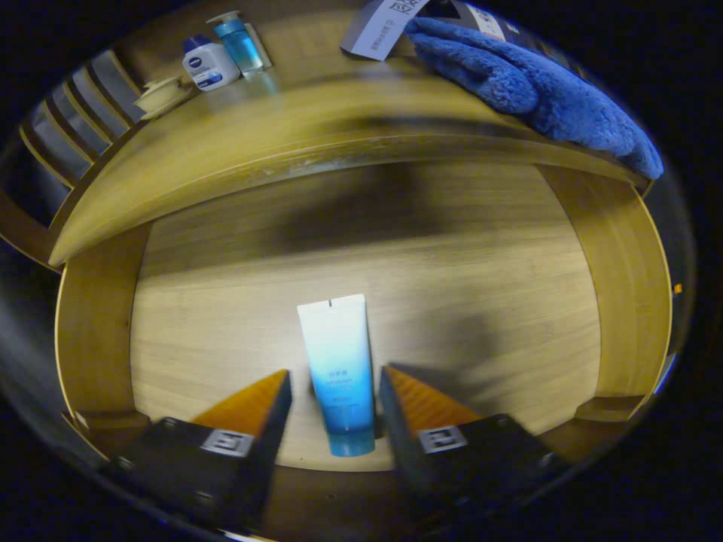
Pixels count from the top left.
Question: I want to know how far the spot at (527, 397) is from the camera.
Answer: Depth: 6 inches.

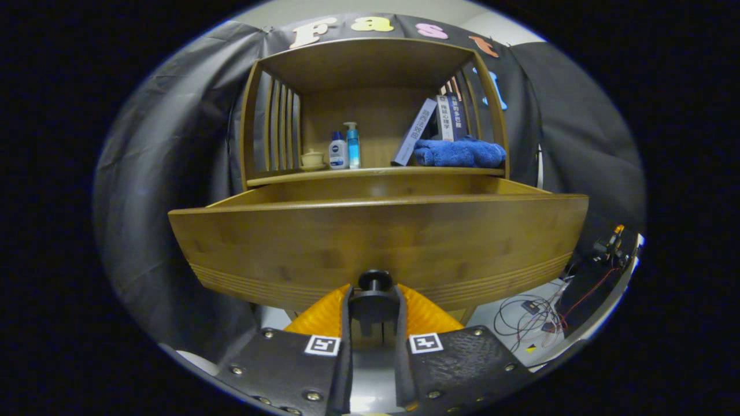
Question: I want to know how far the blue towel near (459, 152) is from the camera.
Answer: Depth: 13 inches.

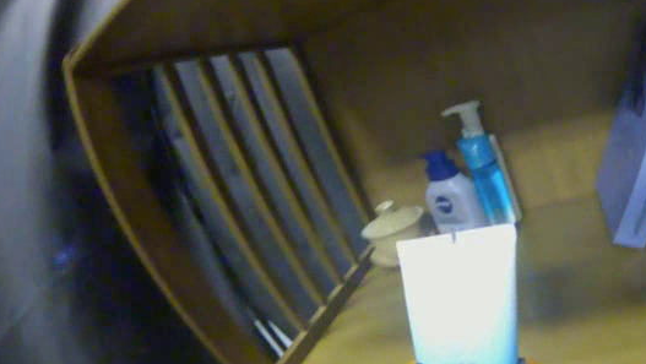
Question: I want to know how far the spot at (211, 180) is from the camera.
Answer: Depth: 15 inches.

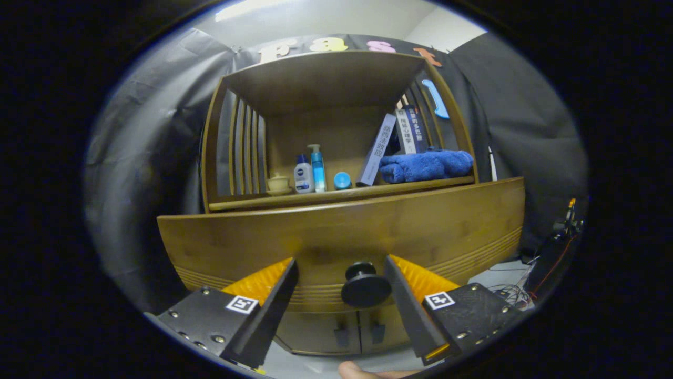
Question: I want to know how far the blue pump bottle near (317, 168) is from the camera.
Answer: Depth: 23 inches.

